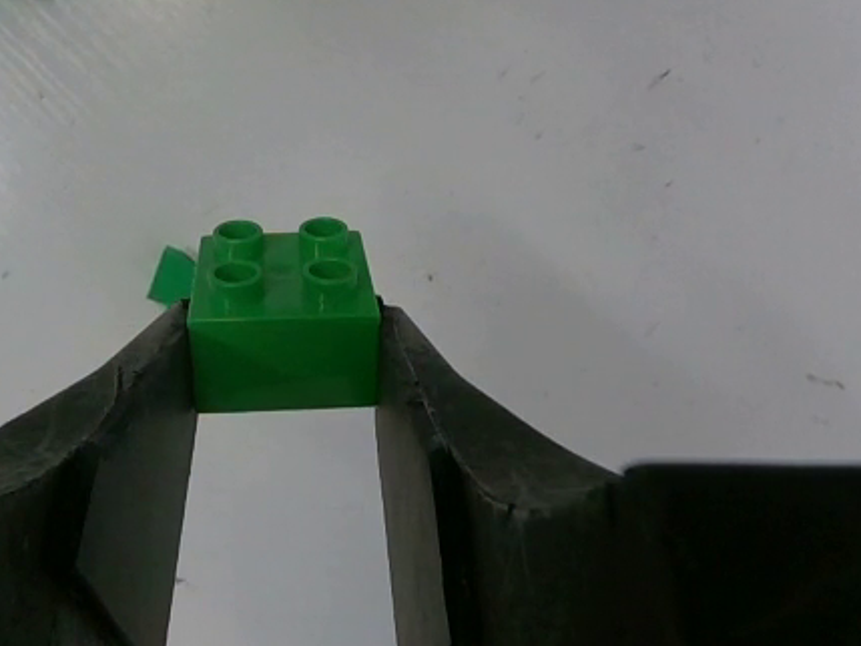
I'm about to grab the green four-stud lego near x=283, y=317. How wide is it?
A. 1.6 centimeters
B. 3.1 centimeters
B
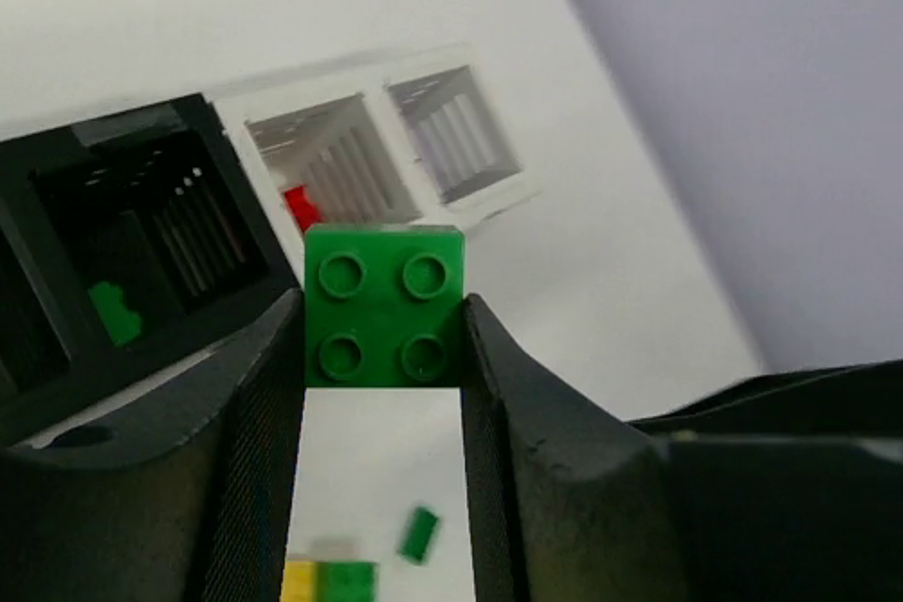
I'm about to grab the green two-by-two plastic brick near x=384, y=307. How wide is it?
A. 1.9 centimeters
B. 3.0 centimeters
B
